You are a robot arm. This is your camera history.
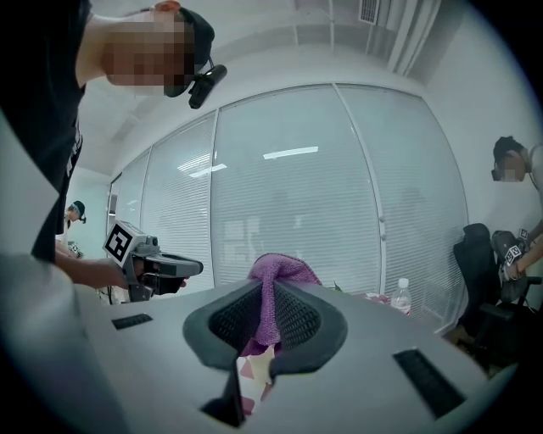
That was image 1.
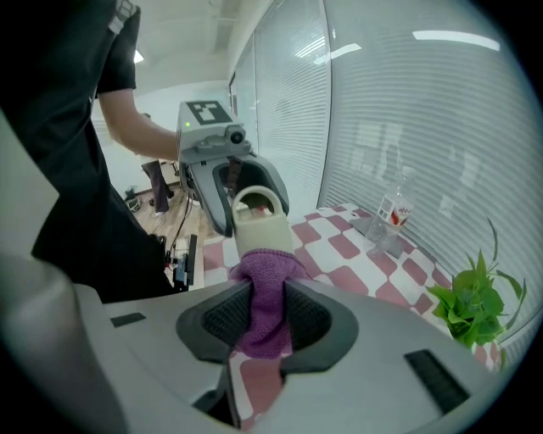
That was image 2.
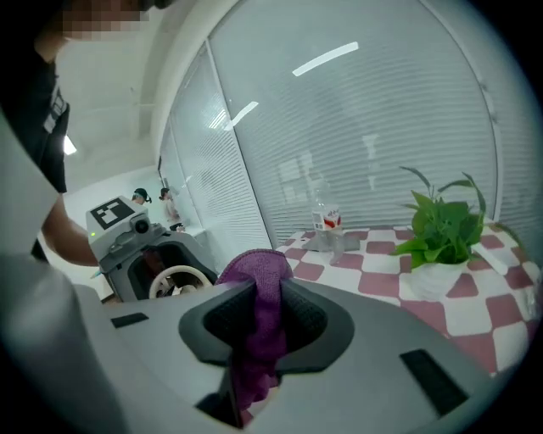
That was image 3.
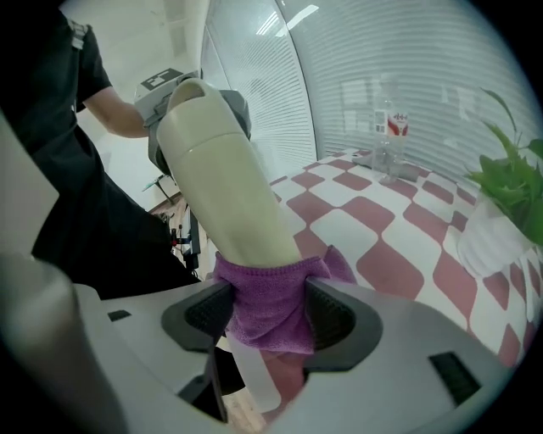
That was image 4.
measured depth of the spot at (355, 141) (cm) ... 44
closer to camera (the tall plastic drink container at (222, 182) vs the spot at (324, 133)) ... tall plastic drink container at (222, 182)
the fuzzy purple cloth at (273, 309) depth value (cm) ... 10
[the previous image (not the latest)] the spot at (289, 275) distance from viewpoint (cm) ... 10
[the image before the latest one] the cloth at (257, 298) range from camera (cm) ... 9
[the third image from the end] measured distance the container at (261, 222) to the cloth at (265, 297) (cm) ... 6
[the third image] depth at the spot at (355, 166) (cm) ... 39
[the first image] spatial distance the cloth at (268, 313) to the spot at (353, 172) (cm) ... 87
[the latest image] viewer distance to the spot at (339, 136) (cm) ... 49
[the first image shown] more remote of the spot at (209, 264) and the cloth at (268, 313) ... spot at (209, 264)
